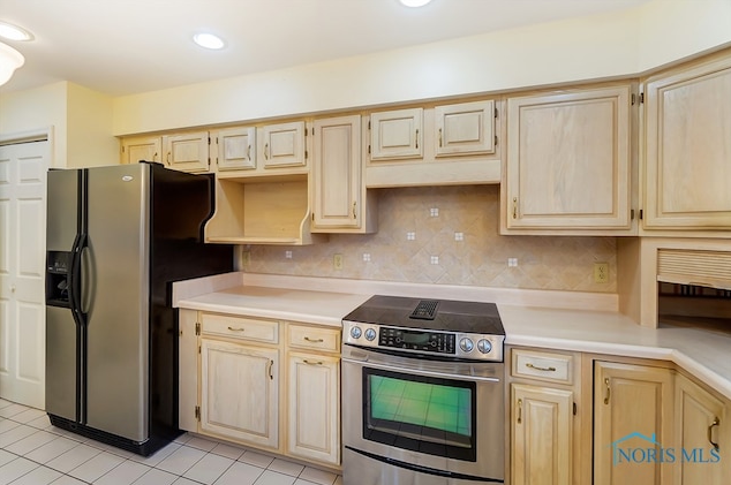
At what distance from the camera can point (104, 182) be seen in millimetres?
2028

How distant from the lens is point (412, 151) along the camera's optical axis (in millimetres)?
1970

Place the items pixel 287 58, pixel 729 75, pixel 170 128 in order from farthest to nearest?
1. pixel 170 128
2. pixel 287 58
3. pixel 729 75

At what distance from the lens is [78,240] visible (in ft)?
6.76

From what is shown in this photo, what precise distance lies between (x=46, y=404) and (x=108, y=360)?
737 mm

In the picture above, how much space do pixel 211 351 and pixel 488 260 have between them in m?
1.90

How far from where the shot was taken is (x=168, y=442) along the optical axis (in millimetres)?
2116

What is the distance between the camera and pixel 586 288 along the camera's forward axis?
1.98 m

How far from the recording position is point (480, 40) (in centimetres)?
180

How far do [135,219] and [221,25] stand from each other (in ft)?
3.98

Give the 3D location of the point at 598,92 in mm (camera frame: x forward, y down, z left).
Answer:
(1668, -778, -1212)

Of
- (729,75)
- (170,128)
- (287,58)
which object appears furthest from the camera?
(170,128)

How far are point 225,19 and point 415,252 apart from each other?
1760mm

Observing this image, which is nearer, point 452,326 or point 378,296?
point 452,326

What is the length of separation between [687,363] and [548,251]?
920 millimetres

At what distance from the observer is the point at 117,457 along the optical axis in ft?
6.50

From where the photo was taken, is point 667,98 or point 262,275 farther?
point 262,275

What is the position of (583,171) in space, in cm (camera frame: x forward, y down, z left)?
(170, -38, -116)

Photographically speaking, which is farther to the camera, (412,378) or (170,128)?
(170,128)

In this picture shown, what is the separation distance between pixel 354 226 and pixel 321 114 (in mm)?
783

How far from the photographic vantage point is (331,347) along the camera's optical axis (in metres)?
1.78

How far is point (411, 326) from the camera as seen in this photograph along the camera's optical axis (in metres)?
1.61

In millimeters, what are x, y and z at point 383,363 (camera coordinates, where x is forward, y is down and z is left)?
(1624, 610, -90)
